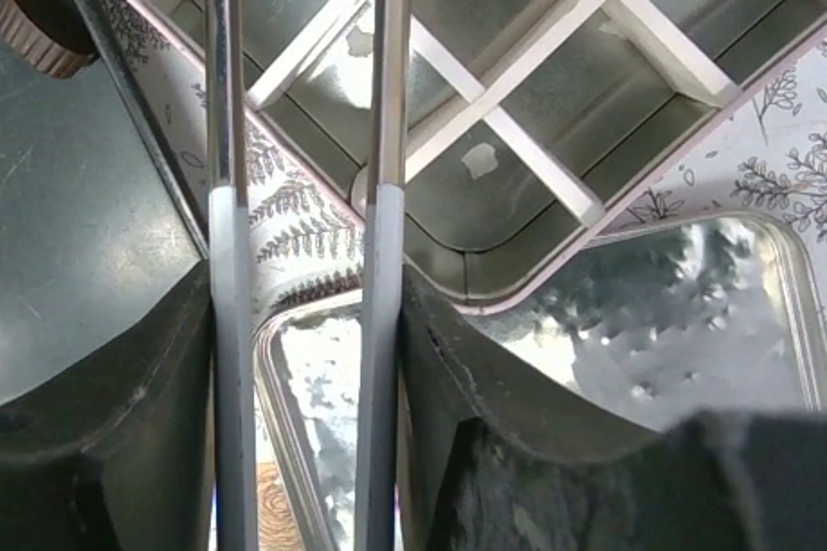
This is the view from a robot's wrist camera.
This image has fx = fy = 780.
After a horizontal flip of this frame, like a selfie preview, where would the mottled metal tray near (672, 325) appear: left or right? Left
Panning which way, left or right, would be sensible if you want the mottled metal tray near (672, 325) centred in the shot? Right
